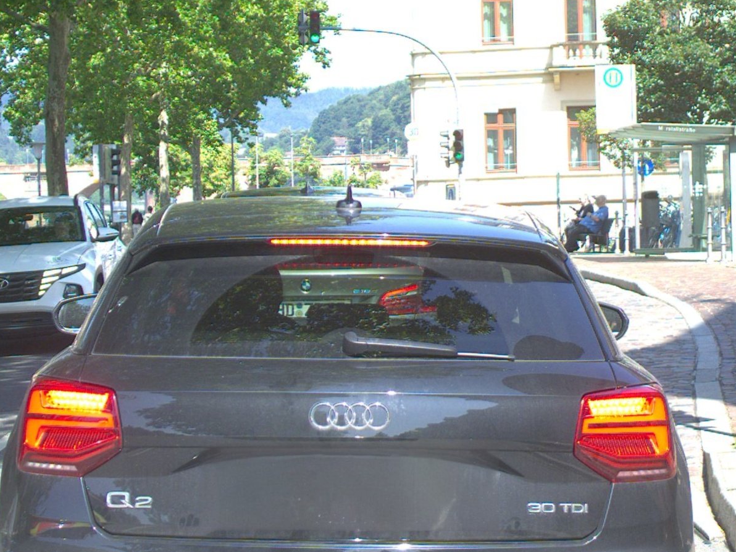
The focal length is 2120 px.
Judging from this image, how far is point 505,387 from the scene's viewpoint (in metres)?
4.93

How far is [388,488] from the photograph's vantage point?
5.02 m

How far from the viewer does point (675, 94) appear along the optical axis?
4299 cm

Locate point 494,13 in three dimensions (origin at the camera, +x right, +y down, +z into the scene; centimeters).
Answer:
(411, -849, 6883)

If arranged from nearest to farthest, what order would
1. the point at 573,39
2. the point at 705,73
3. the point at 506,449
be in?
1. the point at 506,449
2. the point at 705,73
3. the point at 573,39

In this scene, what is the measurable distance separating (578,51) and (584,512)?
63606mm

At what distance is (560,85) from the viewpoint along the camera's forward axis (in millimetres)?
68570

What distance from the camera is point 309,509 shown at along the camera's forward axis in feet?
16.6

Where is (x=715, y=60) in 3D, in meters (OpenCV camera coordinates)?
(6.94, -4.28, 42.14)

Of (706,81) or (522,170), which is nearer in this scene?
(706,81)

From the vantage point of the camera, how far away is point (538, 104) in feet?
225

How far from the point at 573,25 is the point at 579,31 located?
283mm

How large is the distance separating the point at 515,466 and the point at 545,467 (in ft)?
0.28

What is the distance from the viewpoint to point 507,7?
226 ft

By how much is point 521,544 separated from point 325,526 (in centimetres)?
47

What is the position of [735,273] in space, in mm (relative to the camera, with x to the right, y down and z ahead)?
(5177, -40, 29809)

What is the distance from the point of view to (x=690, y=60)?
42433mm

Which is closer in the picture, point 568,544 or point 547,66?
point 568,544

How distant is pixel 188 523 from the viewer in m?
4.81

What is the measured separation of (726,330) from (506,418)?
54.2 ft

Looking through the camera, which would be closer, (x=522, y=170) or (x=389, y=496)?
(x=389, y=496)

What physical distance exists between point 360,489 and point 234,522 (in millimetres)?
304

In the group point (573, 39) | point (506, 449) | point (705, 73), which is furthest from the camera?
point (573, 39)
